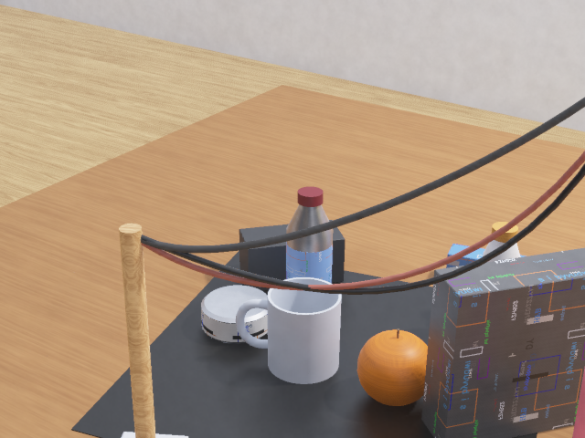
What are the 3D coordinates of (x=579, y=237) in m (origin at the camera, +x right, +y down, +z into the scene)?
(0.415, 0.027, 1.345)

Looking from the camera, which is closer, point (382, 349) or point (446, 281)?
point (446, 281)

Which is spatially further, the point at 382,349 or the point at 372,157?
the point at 372,157

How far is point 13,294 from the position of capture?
1.183 metres

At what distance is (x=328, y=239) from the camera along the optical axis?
42.82 inches

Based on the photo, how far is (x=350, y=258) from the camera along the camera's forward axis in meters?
1.279

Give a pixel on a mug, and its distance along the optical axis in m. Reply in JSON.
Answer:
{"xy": [298, 335], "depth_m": 0.986}

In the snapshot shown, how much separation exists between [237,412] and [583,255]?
38.6 cm

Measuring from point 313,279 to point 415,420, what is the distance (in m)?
0.193

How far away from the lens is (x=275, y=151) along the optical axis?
5.377 ft

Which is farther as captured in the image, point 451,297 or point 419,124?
point 419,124

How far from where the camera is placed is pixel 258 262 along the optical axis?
1.174 metres

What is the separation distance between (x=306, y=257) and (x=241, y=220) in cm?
31.7

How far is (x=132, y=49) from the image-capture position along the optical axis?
457.8cm

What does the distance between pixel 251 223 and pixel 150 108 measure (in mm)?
2502

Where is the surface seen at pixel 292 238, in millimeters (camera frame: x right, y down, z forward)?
(0, 16, 761)

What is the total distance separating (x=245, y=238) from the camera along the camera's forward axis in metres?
1.188

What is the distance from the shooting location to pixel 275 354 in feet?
3.325
